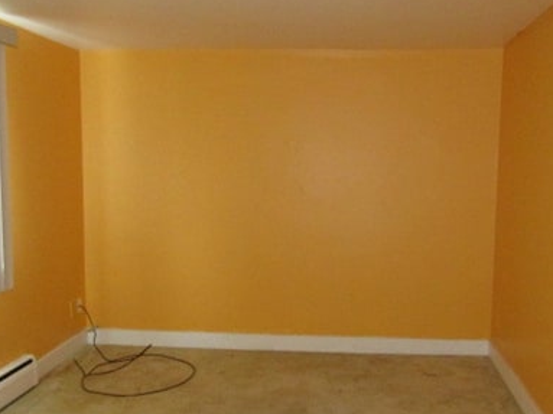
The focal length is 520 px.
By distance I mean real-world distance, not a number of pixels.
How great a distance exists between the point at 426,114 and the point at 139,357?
2.76 m

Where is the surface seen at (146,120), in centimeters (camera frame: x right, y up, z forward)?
(-97, 64, 404)

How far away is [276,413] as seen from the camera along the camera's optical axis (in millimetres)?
2980

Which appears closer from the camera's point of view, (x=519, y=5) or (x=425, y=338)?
(x=519, y=5)

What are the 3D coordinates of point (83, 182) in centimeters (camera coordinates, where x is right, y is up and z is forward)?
(-148, 18, 413)

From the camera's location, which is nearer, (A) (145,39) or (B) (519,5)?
(B) (519,5)

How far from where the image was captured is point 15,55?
128 inches

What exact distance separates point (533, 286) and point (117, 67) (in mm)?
3235

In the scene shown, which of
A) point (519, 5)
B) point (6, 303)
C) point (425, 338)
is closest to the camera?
point (519, 5)

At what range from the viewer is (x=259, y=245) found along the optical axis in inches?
157

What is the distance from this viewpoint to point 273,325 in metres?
4.02

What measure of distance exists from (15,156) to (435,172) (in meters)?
2.79

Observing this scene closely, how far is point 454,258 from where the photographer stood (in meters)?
3.82

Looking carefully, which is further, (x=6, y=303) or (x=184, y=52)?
(x=184, y=52)

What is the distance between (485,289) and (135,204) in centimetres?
273

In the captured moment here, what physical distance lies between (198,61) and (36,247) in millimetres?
1726

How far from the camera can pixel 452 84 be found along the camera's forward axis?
12.3ft

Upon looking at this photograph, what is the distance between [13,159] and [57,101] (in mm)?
655

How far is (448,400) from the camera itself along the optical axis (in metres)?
3.09

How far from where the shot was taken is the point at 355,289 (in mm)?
3923

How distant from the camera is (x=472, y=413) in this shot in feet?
9.57

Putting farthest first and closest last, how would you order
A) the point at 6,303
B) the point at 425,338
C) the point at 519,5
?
the point at 425,338 > the point at 6,303 > the point at 519,5

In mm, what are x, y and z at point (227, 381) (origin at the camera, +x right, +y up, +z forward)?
(-322, -1163, 3449)
